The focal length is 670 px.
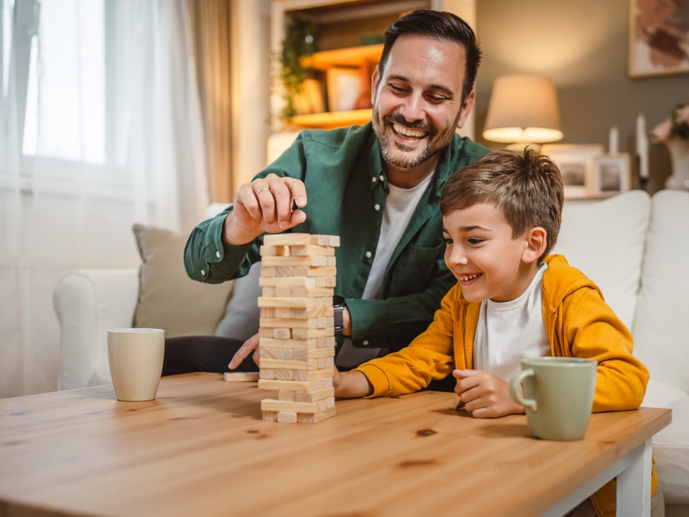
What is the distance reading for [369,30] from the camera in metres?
3.84

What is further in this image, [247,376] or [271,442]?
[247,376]

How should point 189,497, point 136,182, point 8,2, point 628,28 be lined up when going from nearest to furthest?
point 189,497 < point 8,2 < point 136,182 < point 628,28

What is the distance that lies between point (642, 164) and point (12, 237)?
8.97ft

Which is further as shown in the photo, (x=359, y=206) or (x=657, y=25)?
(x=657, y=25)

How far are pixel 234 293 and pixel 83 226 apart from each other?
82cm

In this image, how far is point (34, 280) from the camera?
2.48 metres

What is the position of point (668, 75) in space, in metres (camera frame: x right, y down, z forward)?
(1.66, -0.94, 3.45)

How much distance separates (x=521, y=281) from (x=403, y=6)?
293 cm

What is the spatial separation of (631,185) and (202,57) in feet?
7.59

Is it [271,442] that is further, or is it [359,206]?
[359,206]

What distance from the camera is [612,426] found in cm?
79

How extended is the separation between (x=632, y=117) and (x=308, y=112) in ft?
5.67

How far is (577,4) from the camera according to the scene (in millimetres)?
3659

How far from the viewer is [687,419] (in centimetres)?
130

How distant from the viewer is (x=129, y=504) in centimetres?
50

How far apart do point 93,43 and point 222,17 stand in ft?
3.42

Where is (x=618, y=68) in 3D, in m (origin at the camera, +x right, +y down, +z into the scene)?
(1.46, -1.01, 3.57)

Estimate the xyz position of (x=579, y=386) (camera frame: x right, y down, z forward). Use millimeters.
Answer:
(252, 138, 721)

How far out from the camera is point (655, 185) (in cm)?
346

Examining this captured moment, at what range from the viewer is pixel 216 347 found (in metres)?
1.33

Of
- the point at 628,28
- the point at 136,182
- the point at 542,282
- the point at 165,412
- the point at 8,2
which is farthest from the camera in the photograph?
the point at 628,28

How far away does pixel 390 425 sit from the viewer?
794 millimetres
